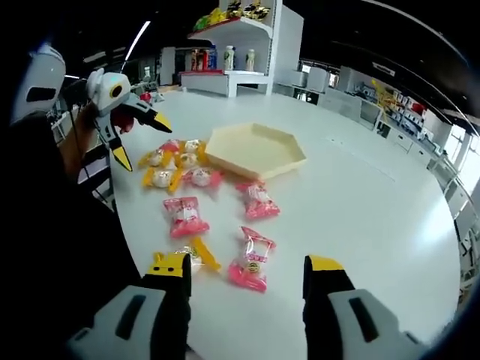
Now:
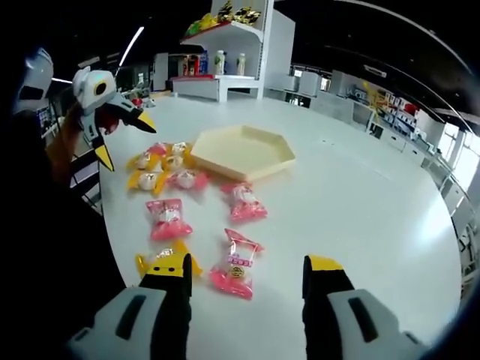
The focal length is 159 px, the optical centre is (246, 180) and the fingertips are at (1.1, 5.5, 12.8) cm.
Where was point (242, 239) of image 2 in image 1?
[258, 237]
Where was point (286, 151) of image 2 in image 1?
[296, 151]
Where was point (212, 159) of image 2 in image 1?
[226, 158]
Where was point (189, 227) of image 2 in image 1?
[206, 225]
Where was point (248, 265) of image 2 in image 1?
[263, 260]
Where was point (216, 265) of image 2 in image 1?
[234, 261]
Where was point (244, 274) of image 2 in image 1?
[259, 269]
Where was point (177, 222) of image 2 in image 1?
[195, 220]
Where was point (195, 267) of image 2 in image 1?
[213, 263]
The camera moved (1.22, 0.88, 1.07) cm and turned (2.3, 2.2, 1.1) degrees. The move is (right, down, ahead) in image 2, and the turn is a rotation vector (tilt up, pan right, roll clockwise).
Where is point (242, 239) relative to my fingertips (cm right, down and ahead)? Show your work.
Same point in image 1: (258, 237)
Lens distortion: too large to triangulate
Estimated depth ≈ 15.7 cm
Right of the camera ≈ -0.4 cm
Down from the camera ≈ 6.1 cm
Offset = (right, down, depth) − fingertips = (-0.4, 6.1, 15.7) − (1.1, 5.5, 12.8) = (-1.5, 0.6, 2.9) cm
If I closed now, would that point be between the fingertips? no
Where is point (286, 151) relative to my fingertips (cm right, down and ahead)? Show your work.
Same point in image 1: (296, 151)
Lens distortion: small
Corrected for the turn = (296, 151) rotated by (-2.3, -2.2, -1.1) degrees = (289, 157)
Shift in y = 157 − 151 = 6 px, too small to triangulate
Estimated depth ≈ 32.1 cm
Right of the camera ≈ 8.2 cm
Down from the camera ≈ -6.0 cm
Offset = (right, down, depth) − fingertips = (8.2, -6.0, 32.1) − (1.1, 5.5, 12.8) = (7.1, -11.5, 19.3) cm
If I closed now, would that point be between the fingertips? no
